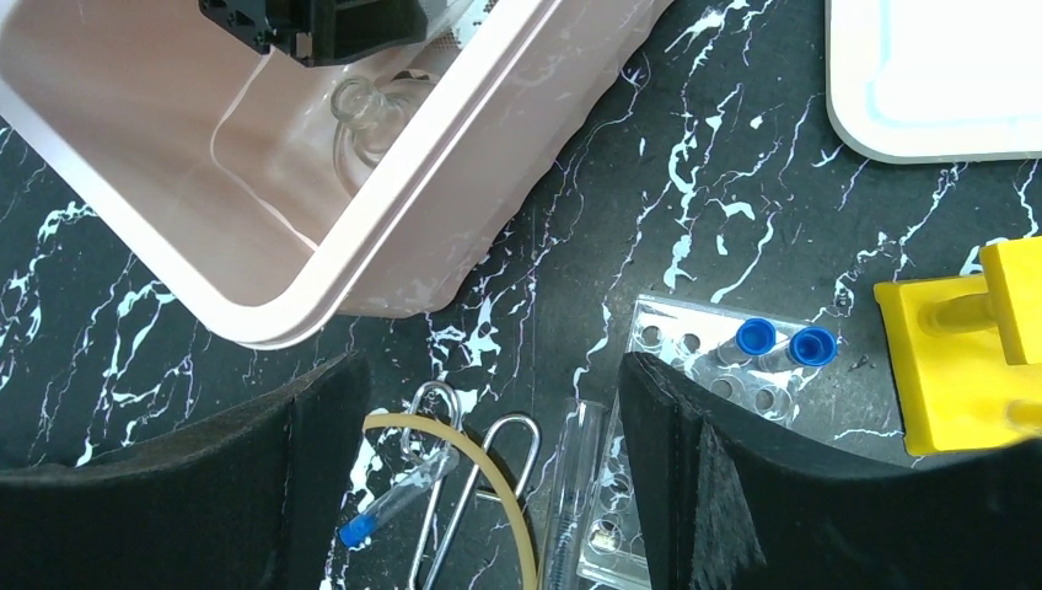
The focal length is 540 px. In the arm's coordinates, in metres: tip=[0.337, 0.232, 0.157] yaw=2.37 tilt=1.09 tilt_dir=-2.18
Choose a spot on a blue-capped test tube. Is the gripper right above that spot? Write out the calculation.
Blue-capped test tube: pixel (753, 338)
Going straight down, the gripper lands at: (582, 379)
Gap right in the picture ≈ 0.076 m
Gap up in the picture ≈ 0.010 m
Picture right, in the arm's axes = (cos(yaw), sin(yaw)) = (cos(2.37), sin(2.37)) = (-0.717, 0.697)
Picture up, in the arm's axes = (-sin(yaw), cos(yaw)) = (-0.697, -0.717)
Move = gap right * picture right + gap up * picture up = 0.076 * (-0.717, 0.697) + 0.010 * (-0.697, -0.717) = (-0.061, 0.046) m
New position = tip + move = (0.337, 0.232) + (-0.061, 0.046) = (0.276, 0.278) m
Length of the move = sqrt((-0.061)^2 + 0.046^2) = 0.076 m
Lined up (within 0.02 m)? 0.076 >= 0.02, so no
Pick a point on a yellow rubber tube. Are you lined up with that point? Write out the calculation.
Yellow rubber tube: pixel (377, 420)
Going straight down, the gripper lands at: (582, 379)
Gap right in the picture ≈ -0.118 m
Gap up in the picture ≈ -0.022 m
Picture right, in the arm's axes = (cos(yaw), sin(yaw)) = (cos(2.37), sin(2.37)) = (-0.717, 0.697)
Picture up, in the arm's axes = (-sin(yaw), cos(yaw)) = (-0.697, -0.717)
Move = gap right * picture right + gap up * picture up = -0.118 * (-0.717, 0.697) + (-0.022) * (-0.697, -0.717) = (0.100, -0.066) m
New position = tip + move = (0.337, 0.232) + (0.100, -0.066) = (0.437, 0.166) m
Length of the move = sqrt(0.100^2 + (-0.066)^2) = 0.120 m
Lined up (within 0.02 m)? 0.120 >= 0.02, so no
